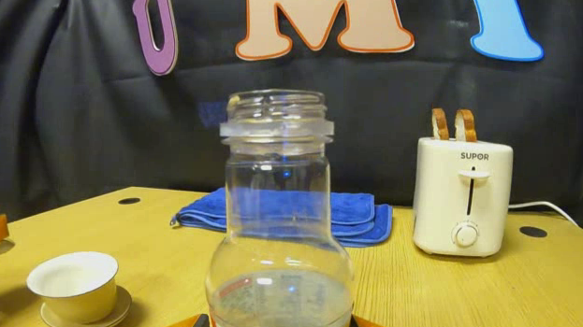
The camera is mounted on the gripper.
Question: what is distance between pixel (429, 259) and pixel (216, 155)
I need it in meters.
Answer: Around 0.528 meters.

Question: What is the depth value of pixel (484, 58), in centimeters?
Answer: Roughly 46.5 centimeters.

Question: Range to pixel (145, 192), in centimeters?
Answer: 74.0 centimeters.

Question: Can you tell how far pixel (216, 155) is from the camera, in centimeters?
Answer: Approximately 69.2 centimeters.

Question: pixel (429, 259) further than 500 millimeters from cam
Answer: no

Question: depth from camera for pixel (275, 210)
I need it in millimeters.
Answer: 95 millimeters from the camera.

